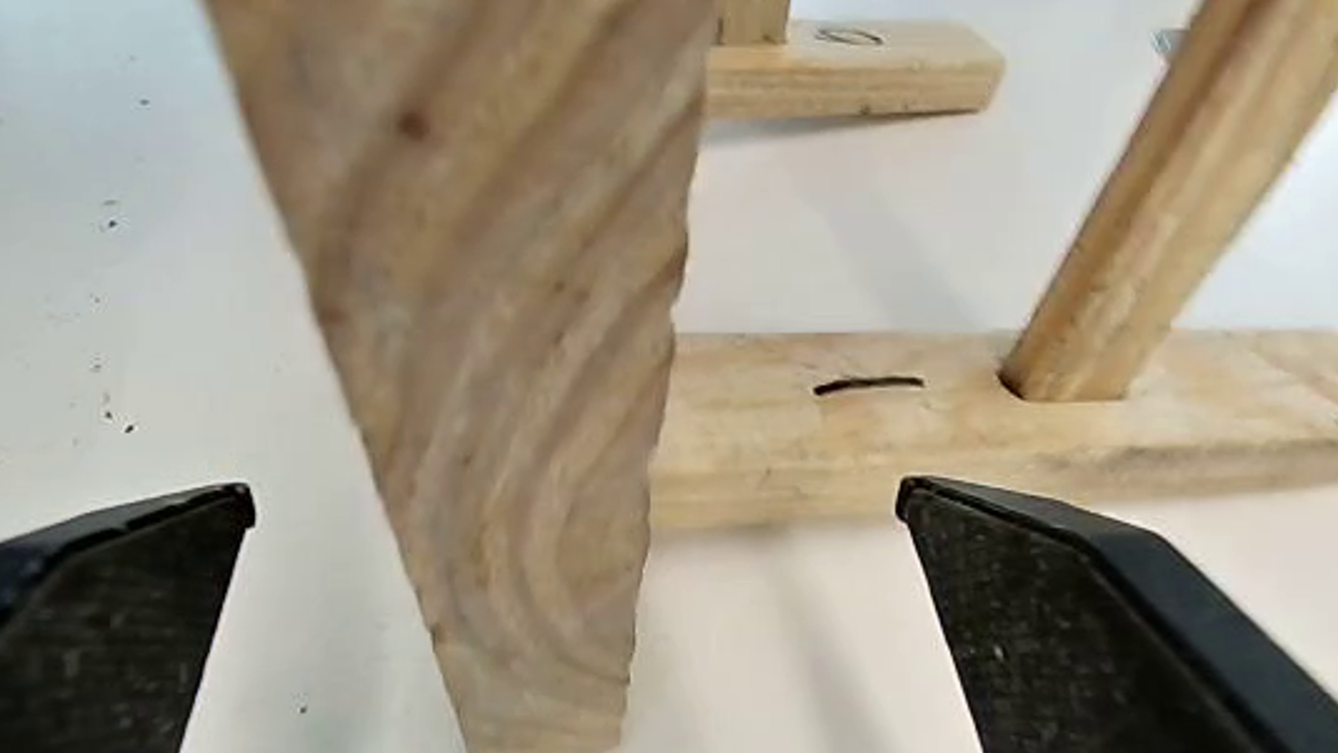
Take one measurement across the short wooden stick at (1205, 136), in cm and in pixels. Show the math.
Actual size ~ 2.4 cm
Endpoints: (1150, 107), (1276, 174)
Size in the image = sqrt((1276 - 1150)**2 + (174 - 107)**2) = 143 px
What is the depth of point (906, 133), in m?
0.265
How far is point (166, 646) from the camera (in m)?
0.079
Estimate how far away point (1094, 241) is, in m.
0.140
